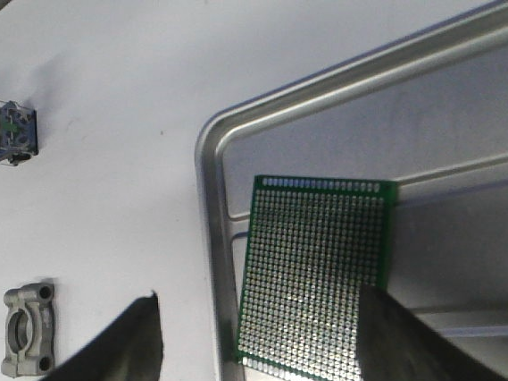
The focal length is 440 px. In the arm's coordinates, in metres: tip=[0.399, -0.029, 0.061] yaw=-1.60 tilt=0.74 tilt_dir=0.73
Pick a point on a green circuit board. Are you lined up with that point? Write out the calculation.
Green circuit board: at (319, 243)
Where the gripper would land if lowered straight down: (341, 308)
Error right in the image ≈ -0.007 m
Error up in the image ≈ 0.024 m
Image right, in the arm's axes = (cos(yaw), sin(yaw)) = (cos(-1.60), sin(-1.60)) = (-0.029, -1.000)
Image up, in the arm's axes = (-sin(yaw), cos(yaw)) = (1.000, -0.029)
Move = error right × image right + error up × image up = -0.007 × (-0.029, -1.000) + 0.024 × (1.000, -0.029) = (0.024, 0.006) m
Target = tip + move = (0.399, -0.029) + (0.024, 0.006) = (0.423, -0.023) m
Distance to move = √(0.024² + 0.006²) = 0.025 m
Lined up (within 0.02 m)? 0.025 ≥ 0.02, so no
